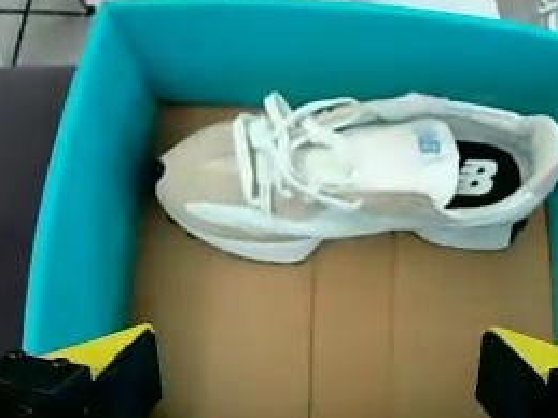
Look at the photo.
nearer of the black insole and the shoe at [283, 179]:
the shoe
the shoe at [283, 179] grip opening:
8.7cm
